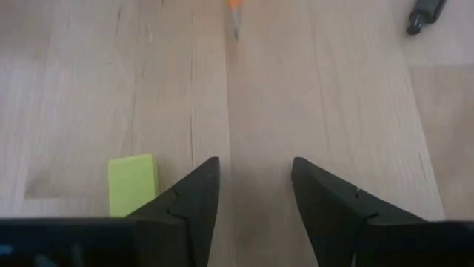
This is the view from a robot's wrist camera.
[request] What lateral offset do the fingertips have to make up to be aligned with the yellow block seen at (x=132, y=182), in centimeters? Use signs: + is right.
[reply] -5.4
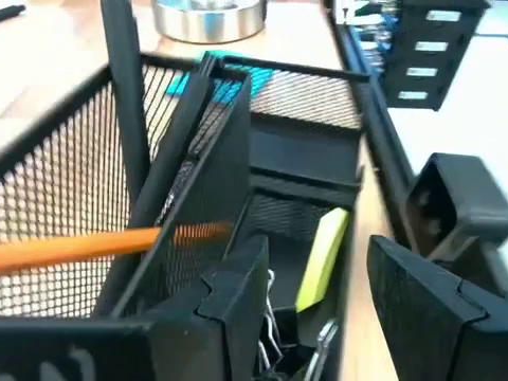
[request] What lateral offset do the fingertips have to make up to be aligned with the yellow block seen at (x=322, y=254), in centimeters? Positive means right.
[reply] 1.2
